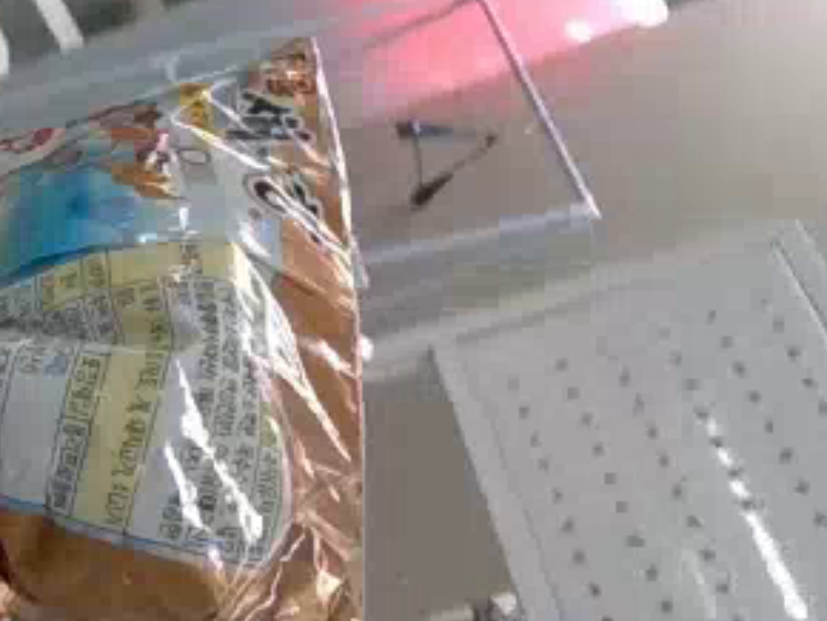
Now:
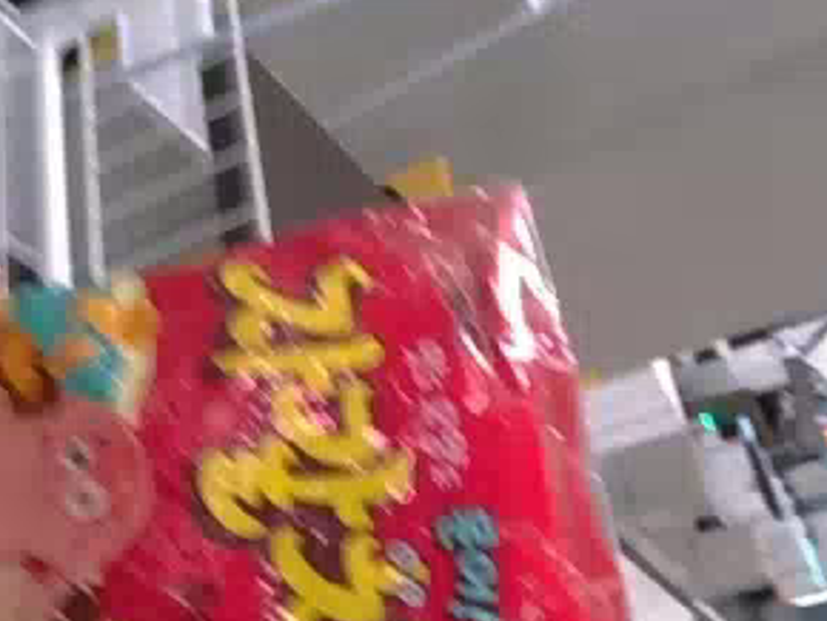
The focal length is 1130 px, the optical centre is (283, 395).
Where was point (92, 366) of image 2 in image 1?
out of view
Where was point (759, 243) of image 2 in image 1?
[431, 550]
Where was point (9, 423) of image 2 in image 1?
out of view
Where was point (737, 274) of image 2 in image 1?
[412, 575]
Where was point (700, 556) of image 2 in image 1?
out of view
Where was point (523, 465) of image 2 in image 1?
out of view
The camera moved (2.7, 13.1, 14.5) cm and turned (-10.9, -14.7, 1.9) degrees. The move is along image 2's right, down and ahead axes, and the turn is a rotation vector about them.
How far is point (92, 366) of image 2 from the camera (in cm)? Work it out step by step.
In image 1: out of view, so can't triangulate
Estimated depth: about 30.4 cm
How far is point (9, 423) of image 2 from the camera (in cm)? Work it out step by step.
In image 1: out of view, so can't triangulate
Estimated depth: about 30.0 cm
